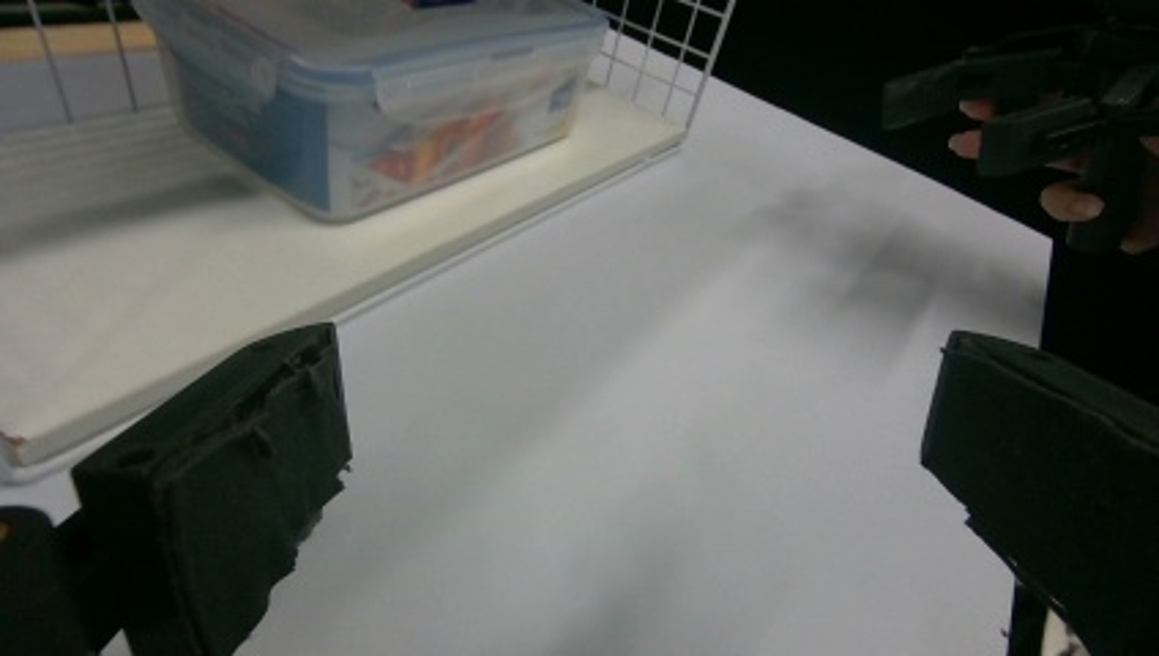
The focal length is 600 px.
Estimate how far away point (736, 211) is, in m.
0.38
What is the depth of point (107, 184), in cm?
23.5
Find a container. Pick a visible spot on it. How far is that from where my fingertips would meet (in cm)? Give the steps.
Where the fingertips would meet: pixel (630, 367), depth ≈ 11.4 cm
Container: pixel (367, 99), depth ≈ 21.8 cm
Forward = object depth - fingertip depth = 21.8 - 11.4 = 10.4 cm
Right of the fingertips ≈ -8.8 cm
Down from the fingertips ≈ -9.2 cm
Distance = sqrt(forward^2 + right^2 + down^2) = sqrt(10.4^2 + (-8.8)^2 + (-9.2)^2) = 16.4 cm
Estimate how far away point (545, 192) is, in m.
0.31
